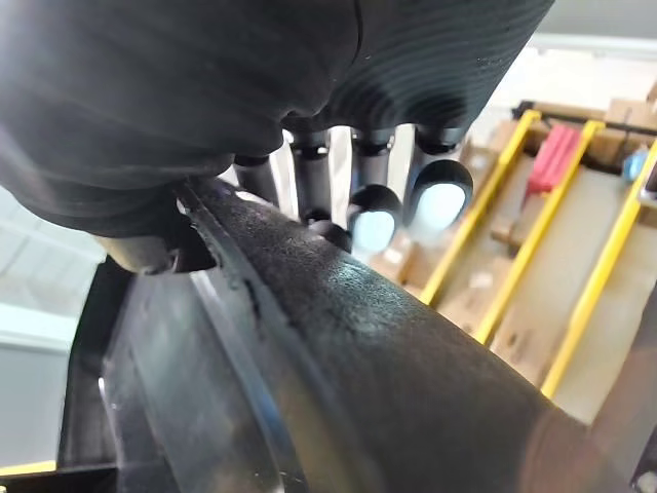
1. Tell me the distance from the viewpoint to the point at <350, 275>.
0.064 m
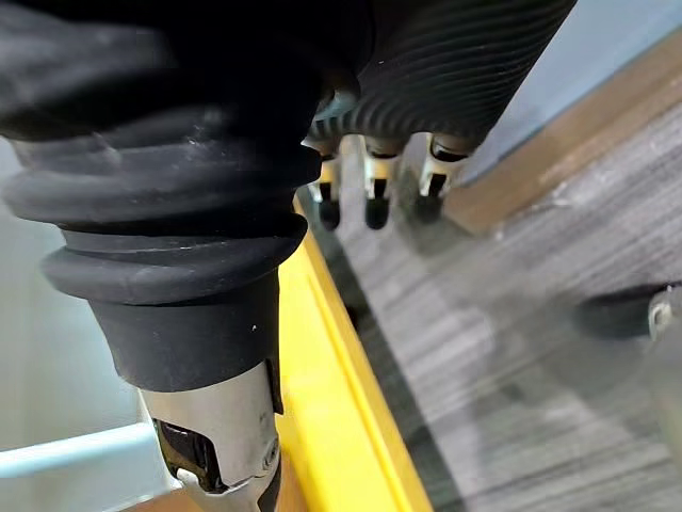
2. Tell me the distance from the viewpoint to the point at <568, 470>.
0.471 m
